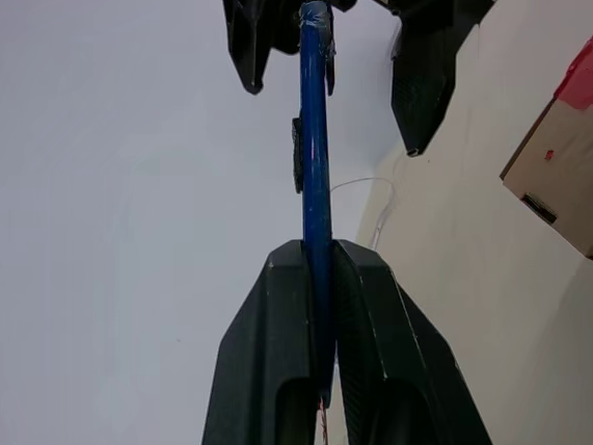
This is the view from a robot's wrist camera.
depth difference (the cutter at x=315, y=163 farther than the point at x=383, y=360)	3.7 centimeters
depth at the point at x=446, y=36	14.9 centimeters
lens-to-point at x=311, y=153 distance	10.0 centimeters
